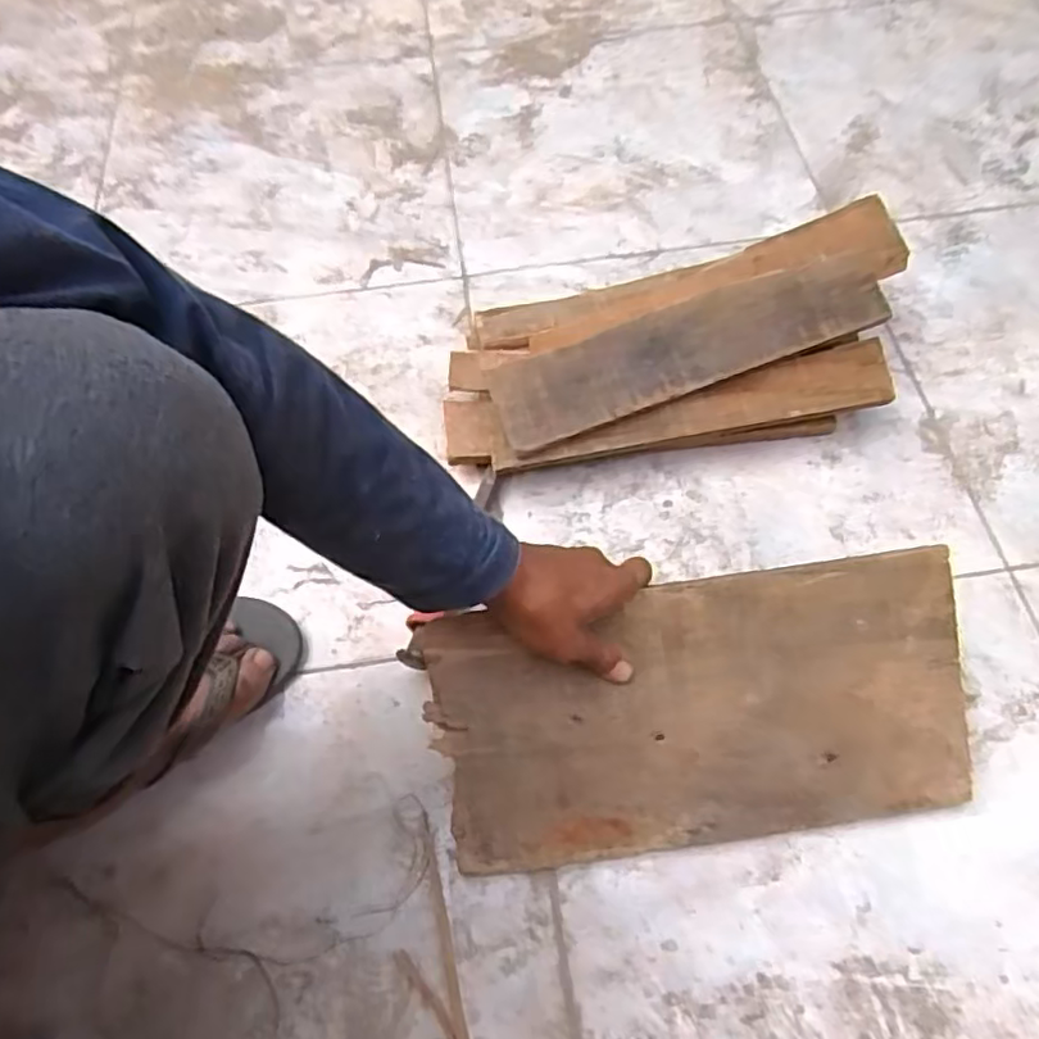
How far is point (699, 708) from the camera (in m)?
0.497
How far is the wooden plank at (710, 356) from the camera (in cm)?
62.2
